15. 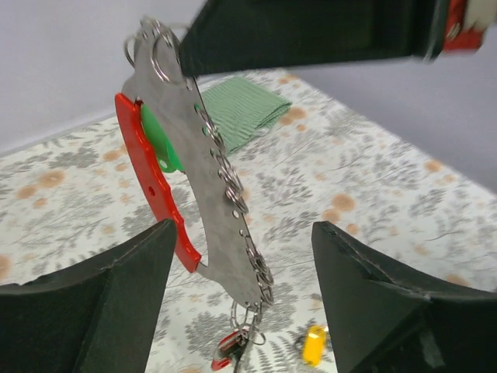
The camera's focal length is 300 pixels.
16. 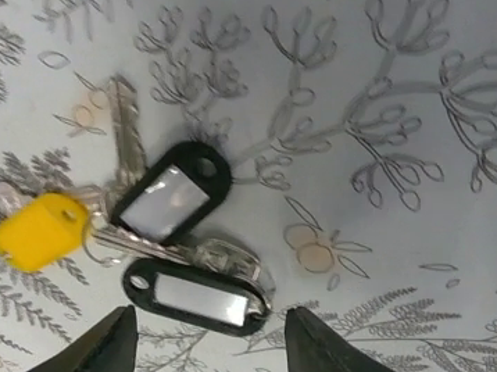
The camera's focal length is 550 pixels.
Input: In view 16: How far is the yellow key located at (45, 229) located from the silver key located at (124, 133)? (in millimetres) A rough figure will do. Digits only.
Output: 50
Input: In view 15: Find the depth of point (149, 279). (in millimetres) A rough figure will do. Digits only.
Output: 111
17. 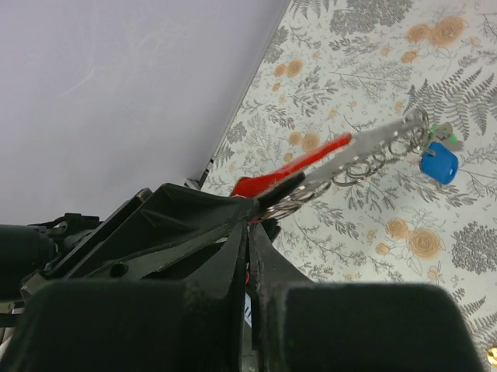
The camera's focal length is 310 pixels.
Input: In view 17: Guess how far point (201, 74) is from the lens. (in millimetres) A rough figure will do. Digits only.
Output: 722
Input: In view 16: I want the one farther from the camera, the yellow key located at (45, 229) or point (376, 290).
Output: yellow key located at (45, 229)
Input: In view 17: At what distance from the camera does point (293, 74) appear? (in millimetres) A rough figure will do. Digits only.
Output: 637
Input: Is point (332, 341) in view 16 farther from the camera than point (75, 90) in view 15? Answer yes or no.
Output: No
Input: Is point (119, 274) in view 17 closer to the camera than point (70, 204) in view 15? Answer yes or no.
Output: Yes
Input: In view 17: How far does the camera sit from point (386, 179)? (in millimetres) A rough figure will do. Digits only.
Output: 464
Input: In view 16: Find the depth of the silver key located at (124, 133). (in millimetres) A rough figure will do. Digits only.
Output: 159
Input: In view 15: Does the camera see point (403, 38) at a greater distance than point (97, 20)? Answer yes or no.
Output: No
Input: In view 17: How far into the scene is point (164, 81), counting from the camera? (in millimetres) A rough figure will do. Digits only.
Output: 680
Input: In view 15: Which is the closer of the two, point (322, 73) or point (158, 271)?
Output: point (158, 271)
